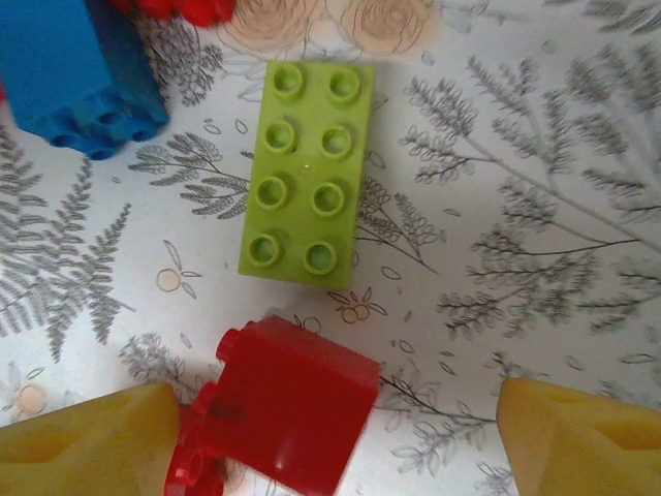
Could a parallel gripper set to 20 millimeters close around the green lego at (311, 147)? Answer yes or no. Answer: no
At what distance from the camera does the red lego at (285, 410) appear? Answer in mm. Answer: 101 millimeters
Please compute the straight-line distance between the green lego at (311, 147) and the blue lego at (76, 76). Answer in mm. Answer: 68 millimeters
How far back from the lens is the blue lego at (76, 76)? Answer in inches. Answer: 4.4 inches
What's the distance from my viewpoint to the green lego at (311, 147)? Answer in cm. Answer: 11.4 centimeters
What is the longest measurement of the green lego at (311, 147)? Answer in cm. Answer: 6.3 centimeters
